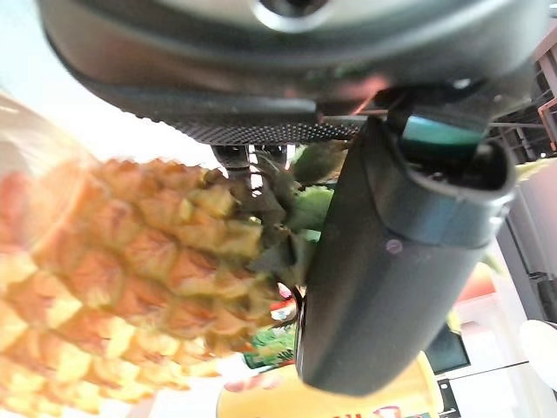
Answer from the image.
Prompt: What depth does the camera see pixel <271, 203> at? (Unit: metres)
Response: In this image, the depth of pixel <271, 203> is roughly 0.087 metres.

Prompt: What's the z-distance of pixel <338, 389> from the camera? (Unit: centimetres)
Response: In camera coordinates, pixel <338, 389> has a depth of 7.9 centimetres.

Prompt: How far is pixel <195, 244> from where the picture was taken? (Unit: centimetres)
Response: Seen from the camera, pixel <195, 244> lies at a depth of 6.5 centimetres.

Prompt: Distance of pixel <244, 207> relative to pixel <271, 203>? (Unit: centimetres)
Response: The real-world distance between pixel <271, 203> and pixel <244, 207> is approximately 0.9 centimetres.

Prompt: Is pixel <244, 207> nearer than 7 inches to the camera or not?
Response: Yep.

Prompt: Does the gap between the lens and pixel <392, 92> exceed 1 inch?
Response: Yep.

